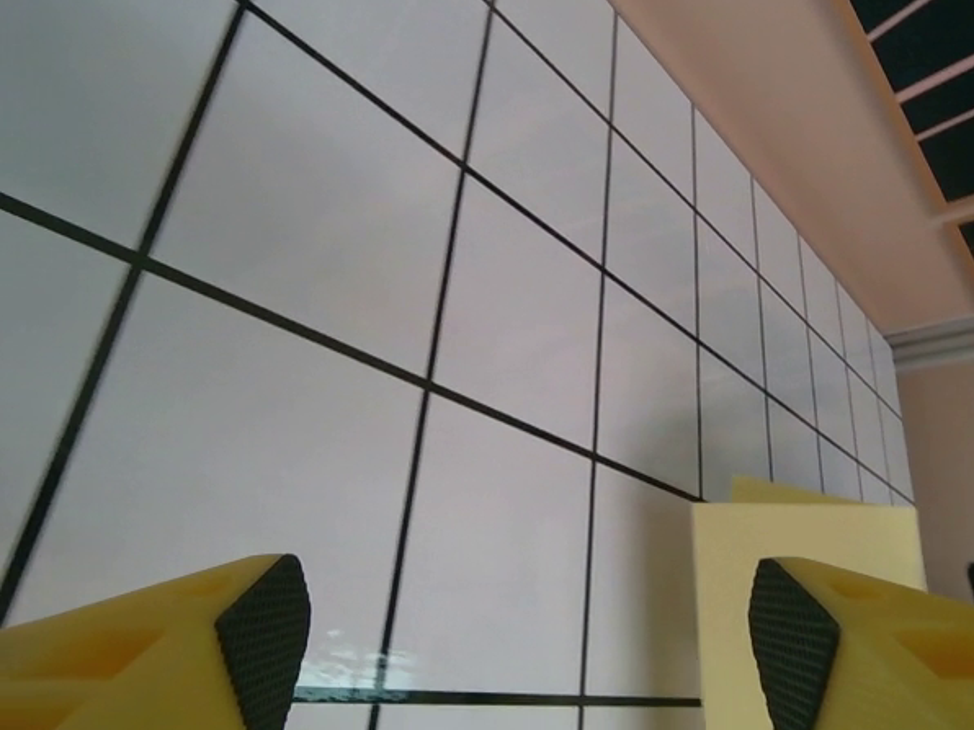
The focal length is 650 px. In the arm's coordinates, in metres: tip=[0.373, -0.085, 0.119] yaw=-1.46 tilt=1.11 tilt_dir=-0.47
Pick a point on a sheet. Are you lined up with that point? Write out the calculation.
Sheet: at (801, 529)
Spot straight below the gripper: (202, 592)
Gap right in the picture ≈ 0.213 m
Gap up in the picture ≈ 0.028 m
Picture right, in the arm's axes = (cos(yaw), sin(yaw)) = (cos(-1.46), sin(-1.46)) = (0.111, -0.994)
Picture up, in the arm's axes = (-sin(yaw), cos(yaw)) = (0.994, 0.111)
Move = gap right × picture right + gap up × picture up = 0.213 × (0.111, -0.994) + 0.028 × (0.994, 0.111) = (0.051, -0.209) m
New position = tip + move = (0.373, -0.085) + (0.051, -0.209) = (0.424, -0.294) m
Distance to move = √(0.051² + (-0.209)²) = 0.215 m
Lined up (within 0.02 m)? 0.215 ≥ 0.02, so no
